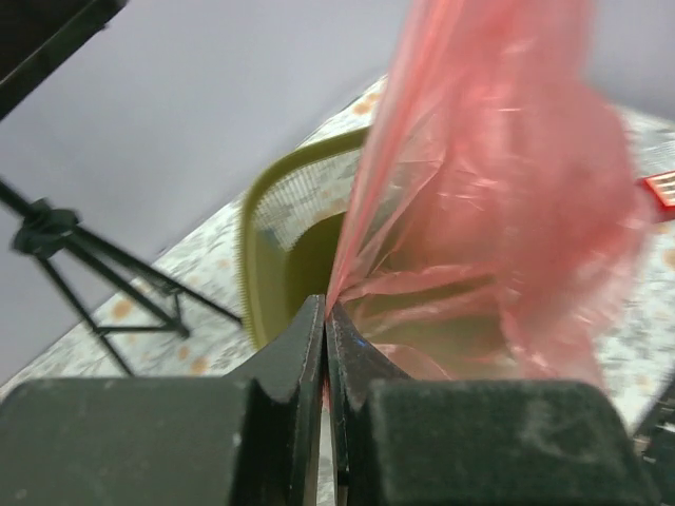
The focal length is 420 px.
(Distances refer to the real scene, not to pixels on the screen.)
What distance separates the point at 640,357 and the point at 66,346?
2.844ft

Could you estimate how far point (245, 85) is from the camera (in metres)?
0.717

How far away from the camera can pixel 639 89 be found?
0.721 meters

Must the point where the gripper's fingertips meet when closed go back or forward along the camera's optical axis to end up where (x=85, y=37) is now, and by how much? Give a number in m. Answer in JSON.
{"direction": "forward", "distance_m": 0.206}

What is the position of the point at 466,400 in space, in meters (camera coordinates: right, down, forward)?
(0.011, 0.011, 0.033)

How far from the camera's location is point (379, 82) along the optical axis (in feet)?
2.969

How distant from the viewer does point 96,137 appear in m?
0.595

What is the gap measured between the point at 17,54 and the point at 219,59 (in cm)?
38.2

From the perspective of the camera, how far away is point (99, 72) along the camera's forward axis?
556 mm

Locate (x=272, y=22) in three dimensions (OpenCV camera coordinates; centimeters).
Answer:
(-9.5, -39.3, 68.9)

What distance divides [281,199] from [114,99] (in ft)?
1.147

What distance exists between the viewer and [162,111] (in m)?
0.643

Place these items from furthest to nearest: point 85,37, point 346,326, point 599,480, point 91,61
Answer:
point 91,61 > point 85,37 > point 346,326 > point 599,480

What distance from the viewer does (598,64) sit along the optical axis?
744 millimetres

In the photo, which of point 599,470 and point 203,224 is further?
point 203,224

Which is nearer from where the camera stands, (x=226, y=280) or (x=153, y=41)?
(x=153, y=41)

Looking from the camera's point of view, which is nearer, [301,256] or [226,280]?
[301,256]

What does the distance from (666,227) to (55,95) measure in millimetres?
869

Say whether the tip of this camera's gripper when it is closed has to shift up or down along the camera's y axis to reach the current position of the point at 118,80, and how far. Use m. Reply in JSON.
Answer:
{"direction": "up", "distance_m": 0.266}

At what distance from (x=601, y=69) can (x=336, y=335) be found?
2.912 ft

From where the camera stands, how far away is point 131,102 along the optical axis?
604 mm

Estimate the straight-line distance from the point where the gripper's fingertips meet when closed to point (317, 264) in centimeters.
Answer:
36.6

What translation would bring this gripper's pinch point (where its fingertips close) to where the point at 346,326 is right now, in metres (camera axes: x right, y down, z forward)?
(0.006, 0.001, -0.038)

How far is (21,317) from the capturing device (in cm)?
65.9

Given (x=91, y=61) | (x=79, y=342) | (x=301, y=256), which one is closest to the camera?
(x=301, y=256)

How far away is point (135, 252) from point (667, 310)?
82.2cm

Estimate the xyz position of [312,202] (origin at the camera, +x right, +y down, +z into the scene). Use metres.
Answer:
(-0.018, -0.058, 0.447)
